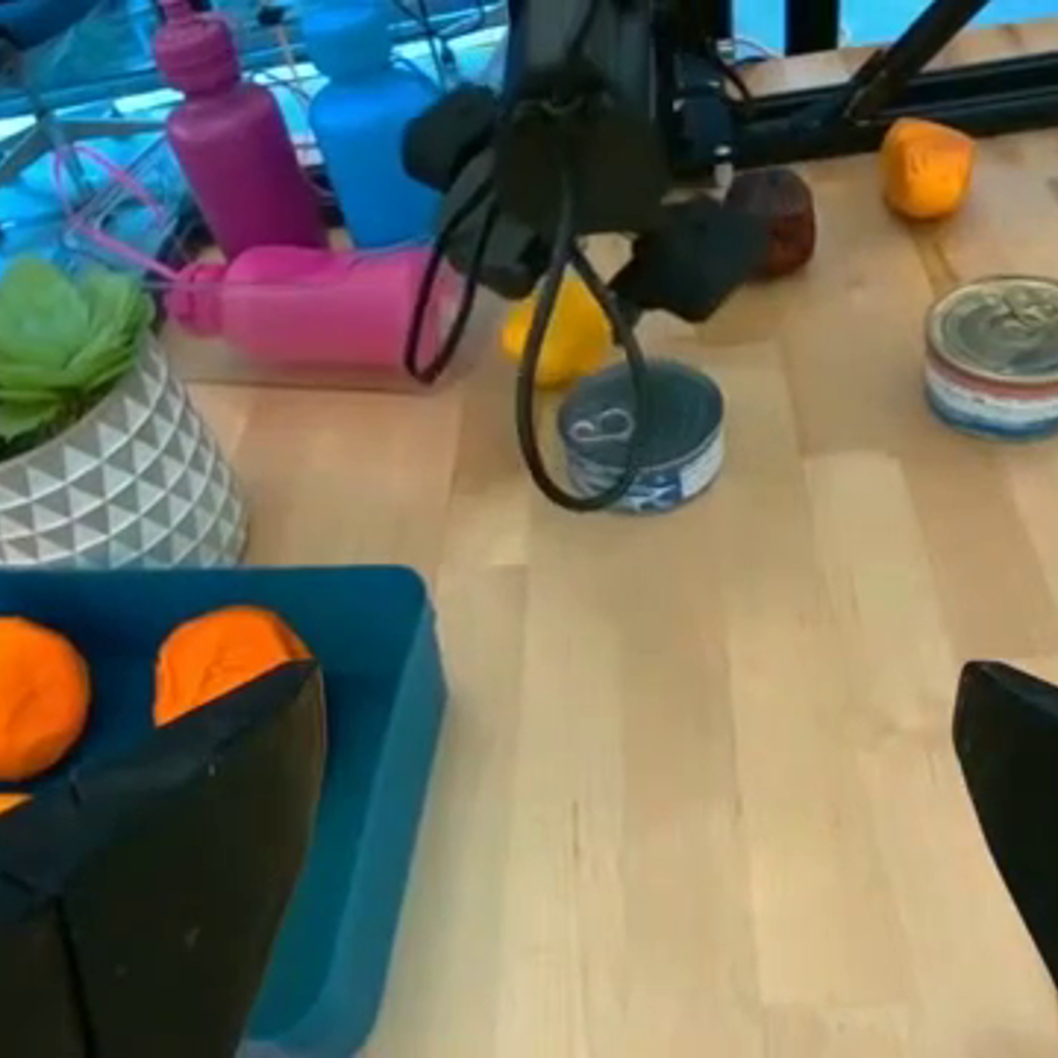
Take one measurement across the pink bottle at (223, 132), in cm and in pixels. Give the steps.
Actual size ≈ 6.9 cm
Endpoints: (176, 153), (276, 109)
Apparent size = √((276 − 176)² + (153 − 109)²) = 109 px
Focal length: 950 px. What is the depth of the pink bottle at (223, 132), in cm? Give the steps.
Depth = focal length × actual size ÷ apparent size = 950 × 6.9 ÷ 109 = 60.1 cm
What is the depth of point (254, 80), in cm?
62.3
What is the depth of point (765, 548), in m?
0.462
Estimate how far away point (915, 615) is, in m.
0.421
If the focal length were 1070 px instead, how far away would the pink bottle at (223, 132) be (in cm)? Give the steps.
Depth = focal length × actual size ÷ apparent size = 1070 × 6.9 ÷ 109 = 67.7 cm
